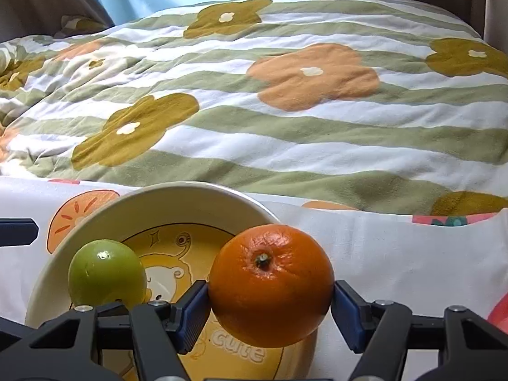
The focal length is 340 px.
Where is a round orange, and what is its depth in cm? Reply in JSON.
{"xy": [271, 284], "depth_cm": 12.0}
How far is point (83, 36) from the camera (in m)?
1.16
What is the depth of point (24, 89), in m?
0.94
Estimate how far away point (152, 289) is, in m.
0.22
